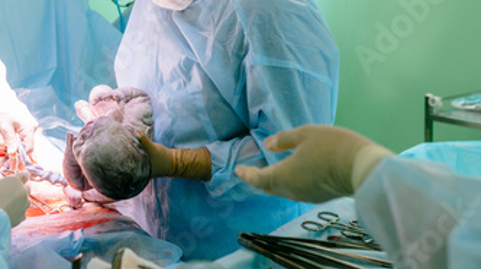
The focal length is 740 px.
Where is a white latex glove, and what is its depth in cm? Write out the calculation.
Pixel: (315, 164)
Endpoints: (238, 175), (391, 152)
Apparent span = √((391 - 238)² + (175 - 152)²) = 155 px
Real span ≈ 18.8 cm
Depth = focal length × real span / apparent span = 740 × 18.8 / 155 = 89.8 cm
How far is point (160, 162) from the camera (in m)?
1.269
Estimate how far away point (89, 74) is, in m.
1.933
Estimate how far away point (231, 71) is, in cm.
130.0
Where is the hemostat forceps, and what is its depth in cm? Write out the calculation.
Pixel: (336, 224)
Endpoints: (303, 221), (371, 236)
Apparent span = √((371 - 303)² + (236 - 221)²) = 70 px
Real span ≈ 10.6 cm
Depth = focal length × real span / apparent span = 740 × 10.6 / 70 = 112.1 cm
